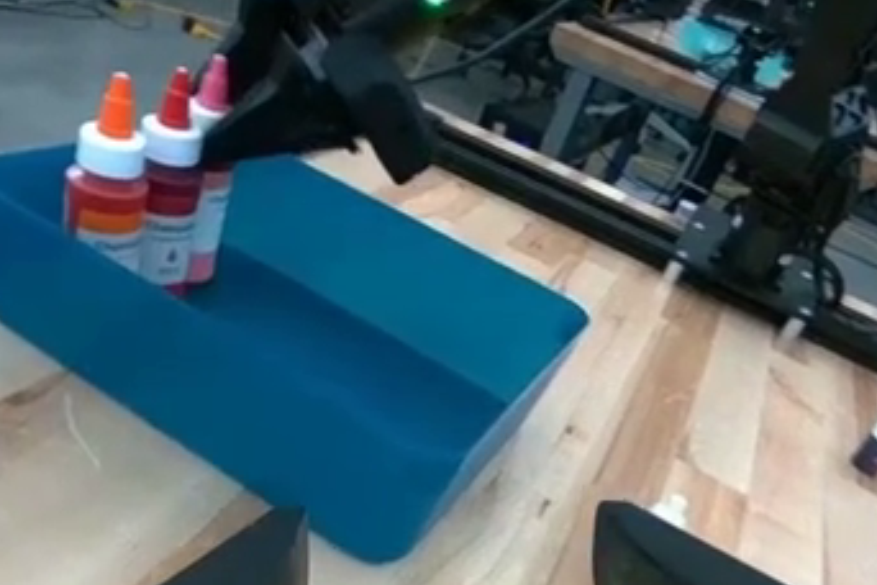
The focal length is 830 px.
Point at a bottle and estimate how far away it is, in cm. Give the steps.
Pixel: (106, 188)
Opposite edges: (72, 166), (143, 173)
Size in pixels = √((143 − 72)² + (173 − 166)²) = 71 px
Actual size ≈ 3.0 cm
Distance from the camera = focal length × actual size ÷ size in pixels = 830 × 3.0 ÷ 71 = 35.1 cm
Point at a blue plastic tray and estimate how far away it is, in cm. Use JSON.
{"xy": [344, 370], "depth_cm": 44.2}
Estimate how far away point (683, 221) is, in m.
0.816
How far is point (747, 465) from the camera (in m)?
0.491
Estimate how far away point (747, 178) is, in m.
0.685
